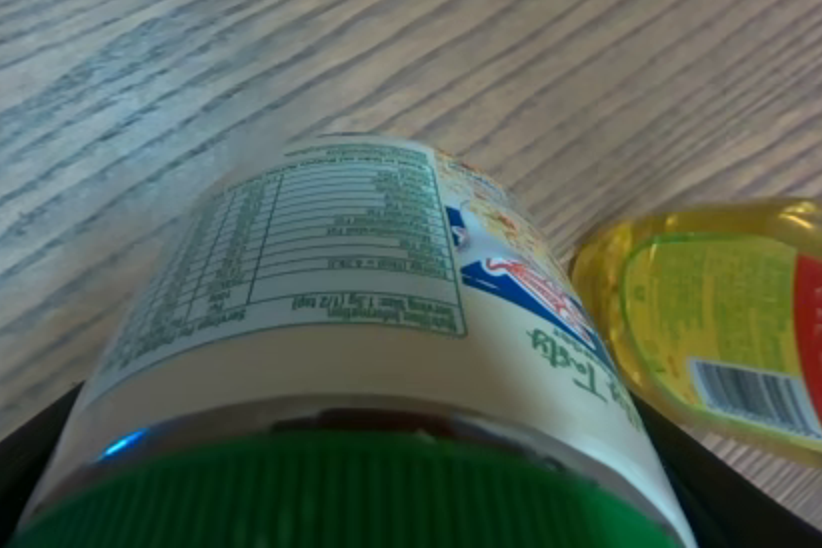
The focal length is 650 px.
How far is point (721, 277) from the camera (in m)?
0.154
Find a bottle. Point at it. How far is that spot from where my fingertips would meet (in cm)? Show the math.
Where the fingertips would meet: pixel (337, 419), depth ≈ 9.5 cm
Bottle: pixel (789, 309), depth ≈ 13.6 cm
Ahead = object depth - fingertip depth = 13.6 - 9.5 = 4.1 cm
Right of the fingertips ≈ 9.5 cm
Down from the fingertips ≈ -0.8 cm
Distance = √(ahead² + right² + down²) = √(4.1² + 9.5² + (-0.8)²) = 10.4 cm
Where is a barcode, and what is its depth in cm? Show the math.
Pixel: (763, 397)
Edges: (694, 379), (812, 410)
Apparent span = √((812 - 694)² + (410 - 379)²) = 122 px
Physical span ≈ 2.9 cm
Depth = focal length × physical span / apparent span = 650 × 2.9 / 122 = 15.5 cm
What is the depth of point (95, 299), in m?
0.167
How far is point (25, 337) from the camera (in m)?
0.162
